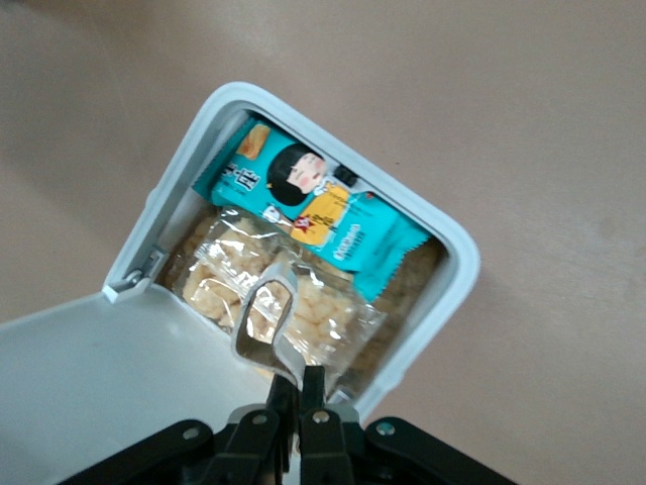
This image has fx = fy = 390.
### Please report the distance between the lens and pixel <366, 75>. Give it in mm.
Around 285 millimetres.

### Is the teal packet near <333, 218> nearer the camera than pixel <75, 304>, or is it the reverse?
The teal packet near <333, 218>.

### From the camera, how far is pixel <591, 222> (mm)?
Around 269 millimetres.

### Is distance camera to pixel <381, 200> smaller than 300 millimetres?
Yes.

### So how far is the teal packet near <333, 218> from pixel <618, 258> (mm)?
Around 214 millimetres.

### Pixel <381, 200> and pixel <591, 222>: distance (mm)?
Around 177 millimetres.

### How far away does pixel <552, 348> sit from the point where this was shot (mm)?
Around 281 millimetres.

